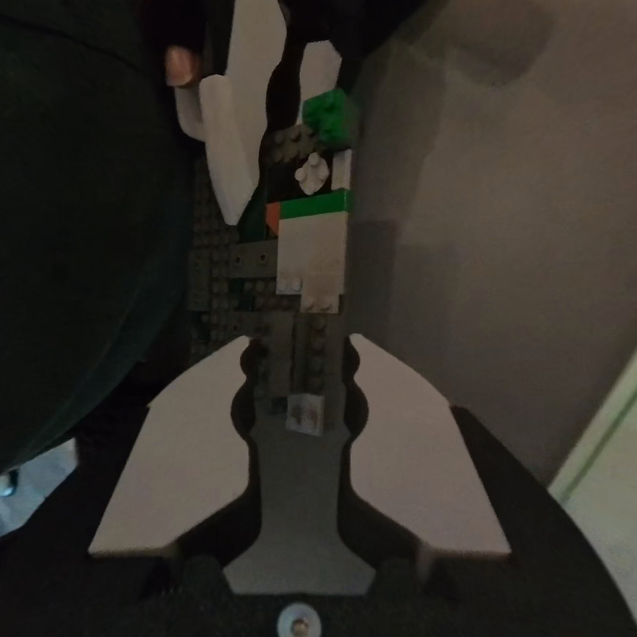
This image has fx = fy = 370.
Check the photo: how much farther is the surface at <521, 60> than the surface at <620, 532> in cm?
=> 4.0 cm
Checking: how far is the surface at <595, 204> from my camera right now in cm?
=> 18.5 cm
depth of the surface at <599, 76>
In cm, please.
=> 19.0 cm
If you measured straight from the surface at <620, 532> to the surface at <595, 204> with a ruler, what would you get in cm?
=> 14.9 cm
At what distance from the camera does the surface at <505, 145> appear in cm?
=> 20.4 cm
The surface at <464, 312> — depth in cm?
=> 20.3 cm
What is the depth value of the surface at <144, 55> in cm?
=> 20.9 cm
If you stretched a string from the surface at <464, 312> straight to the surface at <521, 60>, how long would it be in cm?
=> 12.2 cm
